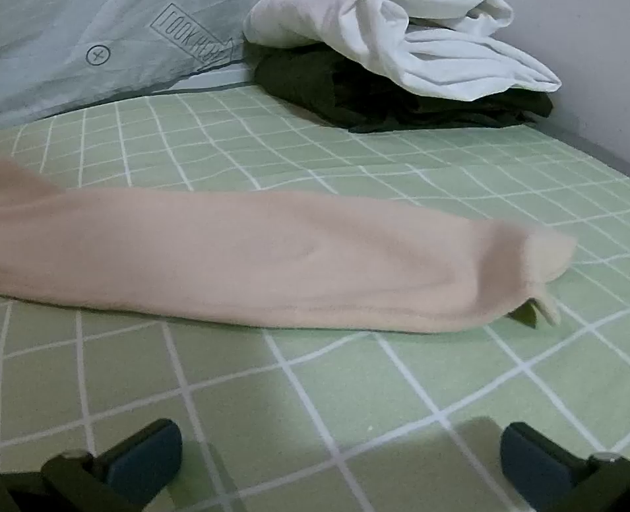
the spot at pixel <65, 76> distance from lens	504 mm.
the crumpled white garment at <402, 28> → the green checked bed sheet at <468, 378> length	300 mm.
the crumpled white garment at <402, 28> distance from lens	363 mm.
